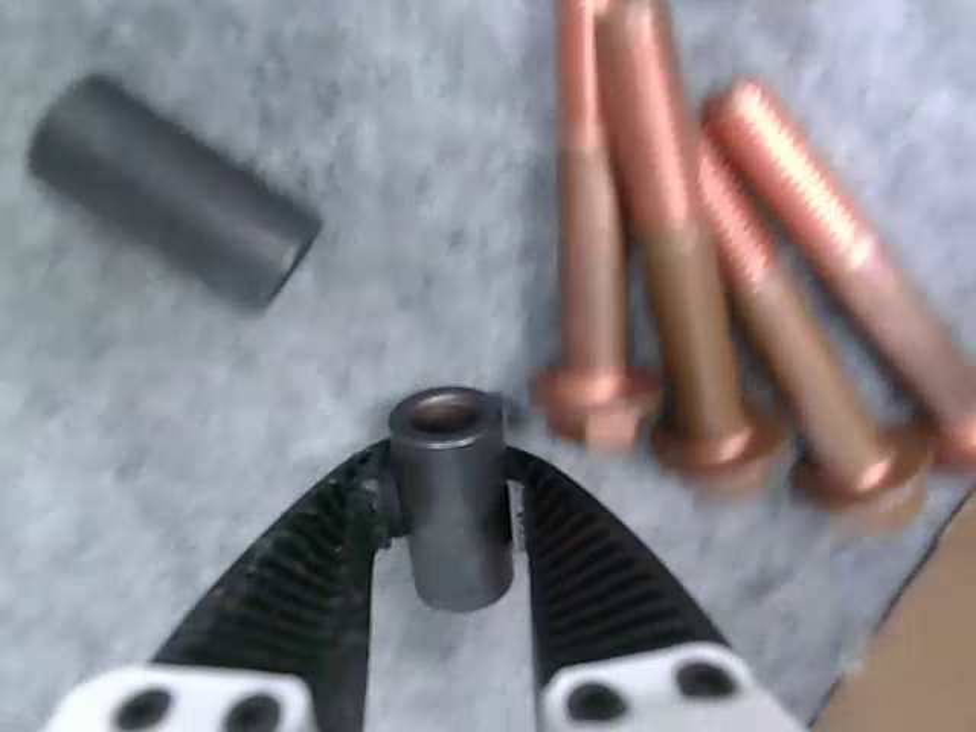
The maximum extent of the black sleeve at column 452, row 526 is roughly 4.0 cm.
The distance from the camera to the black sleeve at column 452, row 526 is 11.3 cm.
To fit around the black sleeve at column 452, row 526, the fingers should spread 1.8 cm.
